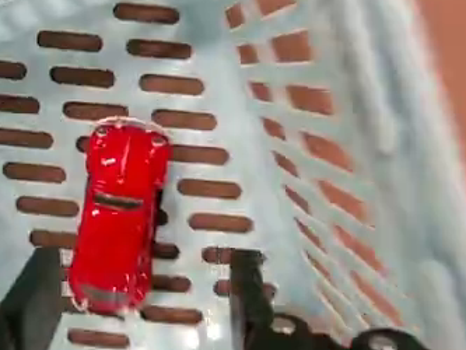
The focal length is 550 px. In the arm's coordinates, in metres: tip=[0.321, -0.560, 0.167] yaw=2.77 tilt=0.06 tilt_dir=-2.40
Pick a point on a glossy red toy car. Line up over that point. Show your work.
Glossy red toy car: pixel (122, 216)
Where the gripper would land: (158, 177)
Gap right in the image ≈ -0.018 m
Gap up in the image ≈ -0.019 m
Image right, in the arm's axes = (cos(yaw), sin(yaw)) = (cos(2.77), sin(2.77)) = (-0.932, 0.363)
Image up, in the arm's axes = (-sin(yaw), cos(yaw)) = (-0.363, -0.932)
Move = gap right × image right + gap up × image up = -0.018 × (-0.932, 0.363) + (-0.019) × (-0.363, -0.932) = (0.024, 0.011) m
Target = tip + move = (0.321, -0.560) + (0.024, 0.011) = (0.345, -0.549) m
Length of the move = √(0.024² + 0.011²) = 0.026 m
Already lined up (within 0.02 m)? 0.026 ≥ 0.02, so no
